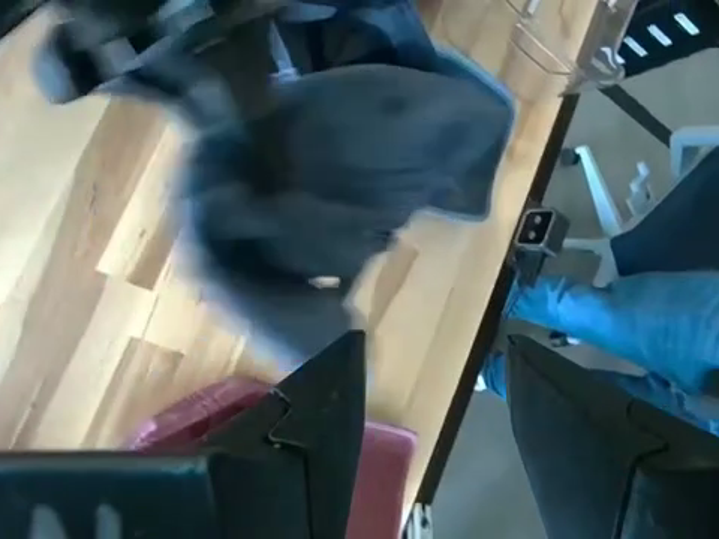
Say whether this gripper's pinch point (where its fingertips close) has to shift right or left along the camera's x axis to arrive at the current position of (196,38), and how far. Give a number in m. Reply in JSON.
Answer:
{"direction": "left", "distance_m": 0.083}

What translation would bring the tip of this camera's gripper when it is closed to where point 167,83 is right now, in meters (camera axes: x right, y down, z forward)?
(-0.100, -0.098, 0.102)

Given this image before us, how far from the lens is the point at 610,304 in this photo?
2.957 ft

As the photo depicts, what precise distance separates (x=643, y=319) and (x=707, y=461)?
900 mm

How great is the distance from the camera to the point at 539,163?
0.55m

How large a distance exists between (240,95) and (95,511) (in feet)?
0.66

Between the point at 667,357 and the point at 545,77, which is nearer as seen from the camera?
the point at 545,77

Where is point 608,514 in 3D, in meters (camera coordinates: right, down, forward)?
(0.034, 0.033, 0.063)

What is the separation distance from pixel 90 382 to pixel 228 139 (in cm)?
27.6

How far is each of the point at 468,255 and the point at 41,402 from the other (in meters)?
0.40

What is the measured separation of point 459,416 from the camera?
525 millimetres

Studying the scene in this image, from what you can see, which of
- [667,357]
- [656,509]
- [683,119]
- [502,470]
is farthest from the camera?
[683,119]

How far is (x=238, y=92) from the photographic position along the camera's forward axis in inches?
8.37

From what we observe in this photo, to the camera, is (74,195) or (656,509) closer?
(656,509)

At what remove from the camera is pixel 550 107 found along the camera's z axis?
0.56 m

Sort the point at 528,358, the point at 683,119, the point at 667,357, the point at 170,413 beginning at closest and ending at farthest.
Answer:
the point at 528,358 → the point at 170,413 → the point at 667,357 → the point at 683,119

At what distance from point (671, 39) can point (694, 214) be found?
0.56 metres

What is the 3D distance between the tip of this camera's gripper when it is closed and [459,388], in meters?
0.44

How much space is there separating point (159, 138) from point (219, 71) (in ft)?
0.76

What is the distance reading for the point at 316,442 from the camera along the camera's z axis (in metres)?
0.06

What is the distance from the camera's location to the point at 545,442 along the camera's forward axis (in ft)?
0.27

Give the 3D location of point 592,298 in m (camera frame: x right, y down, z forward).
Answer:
(0.478, 0.060, 0.953)

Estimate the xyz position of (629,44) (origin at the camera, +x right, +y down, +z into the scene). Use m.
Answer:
(0.426, -0.355, 0.725)

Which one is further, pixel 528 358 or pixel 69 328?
pixel 69 328

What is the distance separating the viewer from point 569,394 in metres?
0.07

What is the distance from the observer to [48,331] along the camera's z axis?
1.278 ft

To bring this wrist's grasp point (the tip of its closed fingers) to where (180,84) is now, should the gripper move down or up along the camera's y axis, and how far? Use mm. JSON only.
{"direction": "up", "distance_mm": 97}
